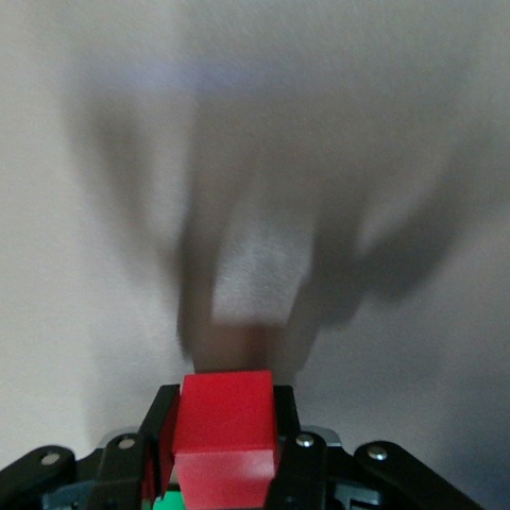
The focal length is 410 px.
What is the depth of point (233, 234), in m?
0.135
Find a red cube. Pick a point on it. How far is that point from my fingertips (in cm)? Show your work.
Where the fingertips would meet: pixel (226, 406), depth ≈ 16.4 cm
Red cube: pixel (225, 438), depth ≈ 12.9 cm
Forward = object depth − fingertip depth = 12.9 − 16.4 = -3.5 cm
Right of the fingertips ≈ 0.2 cm
Down from the fingertips ≈ -0.3 cm
Straight-line distance = √(forward² + right² + down²) = √((-3.5)² + 0.2² + (-0.3)²) = 3.5 cm
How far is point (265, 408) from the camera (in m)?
0.136
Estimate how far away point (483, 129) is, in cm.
11.4
